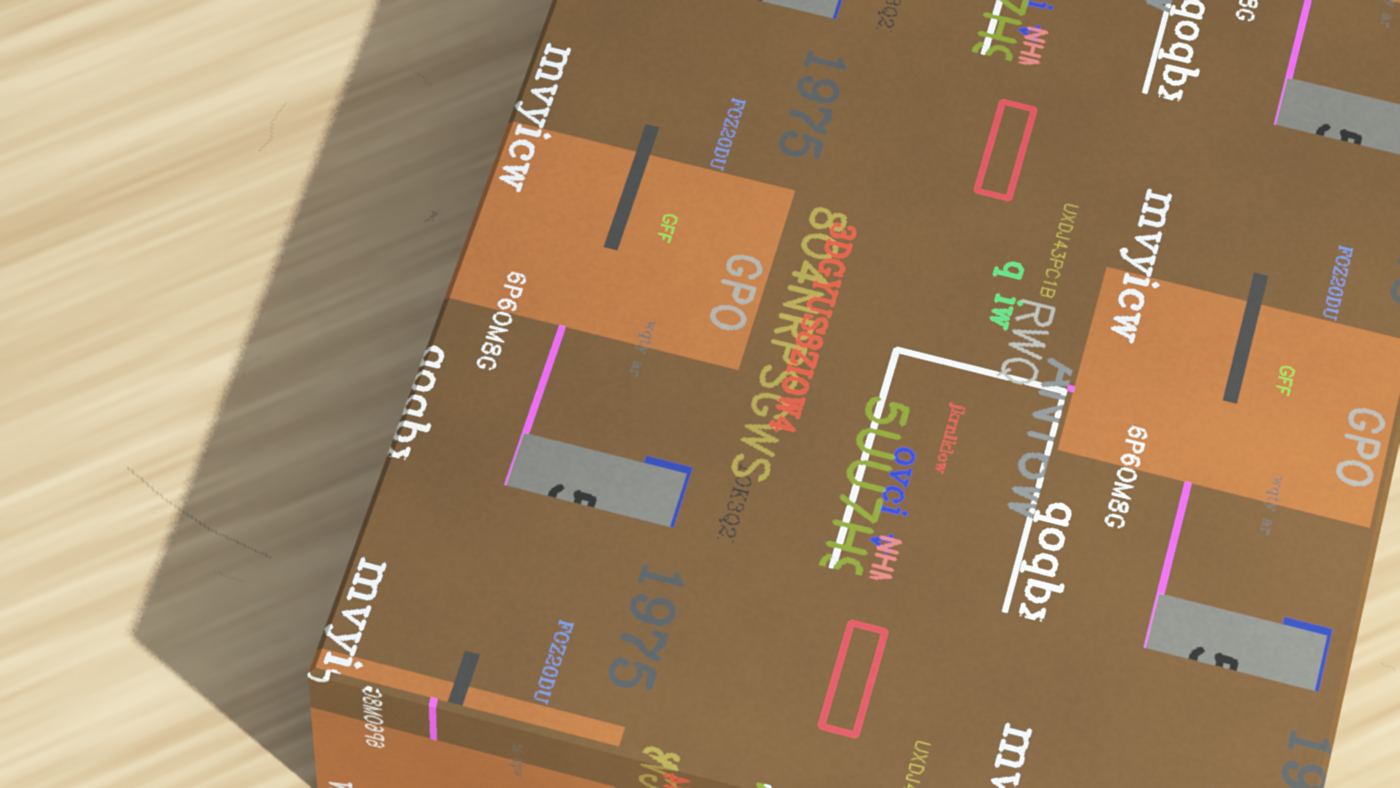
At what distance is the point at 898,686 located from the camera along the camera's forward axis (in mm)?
546

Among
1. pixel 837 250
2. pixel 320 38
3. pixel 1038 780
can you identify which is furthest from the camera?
pixel 320 38

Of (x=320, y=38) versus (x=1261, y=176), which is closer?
(x=1261, y=176)

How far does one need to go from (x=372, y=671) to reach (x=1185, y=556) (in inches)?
4.09

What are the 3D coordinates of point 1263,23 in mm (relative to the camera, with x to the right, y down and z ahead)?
(77, -51, 602)

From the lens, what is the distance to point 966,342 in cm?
57.3

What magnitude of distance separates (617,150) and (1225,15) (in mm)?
87

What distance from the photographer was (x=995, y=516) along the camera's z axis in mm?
559

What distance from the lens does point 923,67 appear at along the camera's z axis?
596 millimetres

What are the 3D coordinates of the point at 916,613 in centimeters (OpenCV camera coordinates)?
(2.7, 2.8, 55.1)

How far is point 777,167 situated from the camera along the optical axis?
586mm

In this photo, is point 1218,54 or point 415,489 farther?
point 1218,54

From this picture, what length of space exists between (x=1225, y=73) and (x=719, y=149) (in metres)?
0.070

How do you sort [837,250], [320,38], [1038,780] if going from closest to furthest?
[1038,780] → [837,250] → [320,38]

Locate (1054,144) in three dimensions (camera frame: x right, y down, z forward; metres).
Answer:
(0.048, -0.033, 0.590)

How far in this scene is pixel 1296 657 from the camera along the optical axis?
21.65 inches

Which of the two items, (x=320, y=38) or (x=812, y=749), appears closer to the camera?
(x=812, y=749)

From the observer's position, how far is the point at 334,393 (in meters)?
0.605

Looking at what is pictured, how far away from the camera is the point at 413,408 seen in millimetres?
565

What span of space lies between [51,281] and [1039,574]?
0.150 meters

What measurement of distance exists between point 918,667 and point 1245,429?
2.20 inches

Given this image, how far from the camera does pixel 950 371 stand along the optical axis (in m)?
0.570
